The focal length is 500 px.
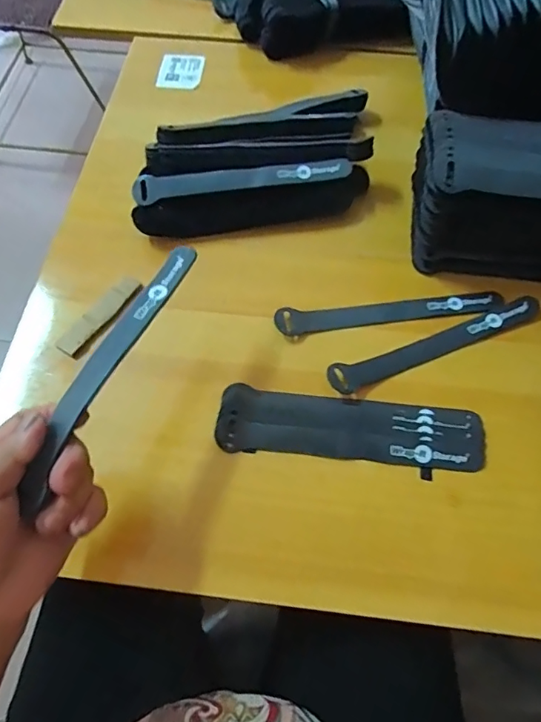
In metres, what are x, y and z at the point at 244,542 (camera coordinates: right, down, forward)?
(-0.019, 0.131, 0.358)

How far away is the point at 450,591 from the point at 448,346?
188 millimetres

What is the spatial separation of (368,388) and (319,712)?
272mm

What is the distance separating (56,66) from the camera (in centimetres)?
155.0

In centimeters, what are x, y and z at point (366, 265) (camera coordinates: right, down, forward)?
(8.8, -8.8, 45.9)

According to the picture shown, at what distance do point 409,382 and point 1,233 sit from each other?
4.034ft

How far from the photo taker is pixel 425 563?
34.4 cm

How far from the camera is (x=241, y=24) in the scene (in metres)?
0.587

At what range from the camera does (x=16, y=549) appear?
26.3 centimetres

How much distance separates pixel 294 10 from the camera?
0.554 m

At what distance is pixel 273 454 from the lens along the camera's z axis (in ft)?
1.243

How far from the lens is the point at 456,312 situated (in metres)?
0.428

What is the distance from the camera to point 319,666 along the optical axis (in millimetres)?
425

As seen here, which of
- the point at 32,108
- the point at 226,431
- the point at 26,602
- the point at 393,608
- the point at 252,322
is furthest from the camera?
the point at 32,108

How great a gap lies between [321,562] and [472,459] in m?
0.135

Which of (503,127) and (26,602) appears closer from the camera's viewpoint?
(26,602)

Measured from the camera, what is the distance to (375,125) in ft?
1.773

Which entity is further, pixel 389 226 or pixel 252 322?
pixel 389 226

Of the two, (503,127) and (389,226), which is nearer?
(503,127)

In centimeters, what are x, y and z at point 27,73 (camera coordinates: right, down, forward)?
(-70.8, -83.8, 145.3)

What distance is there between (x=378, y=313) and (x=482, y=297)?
3.66 inches

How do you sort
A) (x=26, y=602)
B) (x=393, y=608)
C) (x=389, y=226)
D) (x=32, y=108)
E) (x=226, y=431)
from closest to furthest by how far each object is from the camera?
(x=26, y=602)
(x=393, y=608)
(x=226, y=431)
(x=389, y=226)
(x=32, y=108)

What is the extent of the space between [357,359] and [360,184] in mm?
190
